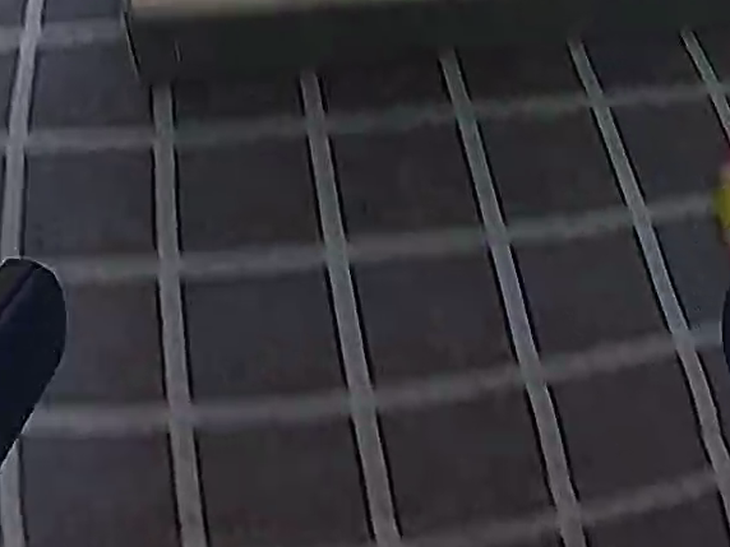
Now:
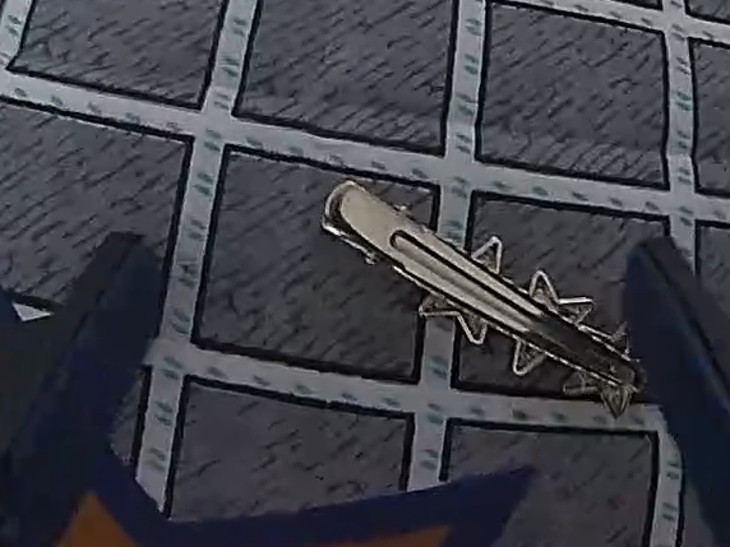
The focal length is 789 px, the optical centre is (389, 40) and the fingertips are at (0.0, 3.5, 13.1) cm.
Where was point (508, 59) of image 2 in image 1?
[577, 422]
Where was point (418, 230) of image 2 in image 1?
out of view
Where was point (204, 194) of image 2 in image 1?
out of view
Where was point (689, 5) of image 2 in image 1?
[689, 318]
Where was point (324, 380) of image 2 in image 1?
out of view
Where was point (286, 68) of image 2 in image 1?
[423, 489]
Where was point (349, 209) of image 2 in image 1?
out of view
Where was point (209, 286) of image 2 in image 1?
out of view
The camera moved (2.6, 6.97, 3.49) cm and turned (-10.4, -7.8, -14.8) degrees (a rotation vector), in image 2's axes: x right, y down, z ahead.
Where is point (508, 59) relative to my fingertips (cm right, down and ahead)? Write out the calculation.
Match in image 1: (577, 422)
Lens distortion: too large to triangulate
Depth by eye: about 14.6 cm
Right of the camera = (x - centre x) * depth / focal length = (508 - 389) * 14.6 / 789 = 2.2 cm
Down from the camera = (y - centre y) * depth / focal length = (59 - 40) * 14.6 / 789 = 0.4 cm
Offset = (right, down, depth) - fingertips = (2.2, 0.4, 14.6) - (0.0, 3.5, 13.1) = (2.2, -3.1, 1.5) cm
Between the fingers? no
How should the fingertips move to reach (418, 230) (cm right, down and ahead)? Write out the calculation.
Match in image 1: out of view, so can't triangulate
Depth by eye: about 12.3 cm
Right of the camera = (x - centre x) * depth / focal length = (418 - 389) * 12.3 / 789 = 0.5 cm
Down from the camera = (y - centre y) * depth / focal length = (230 - 40) * 12.3 / 789 = 3.0 cm
Offset = (right, down, depth) - fingertips = (0.5, 3.0, 12.3) - (0.0, 3.5, 13.1) = (0.5, -0.5, -0.8) cm
Between the fingers? yes
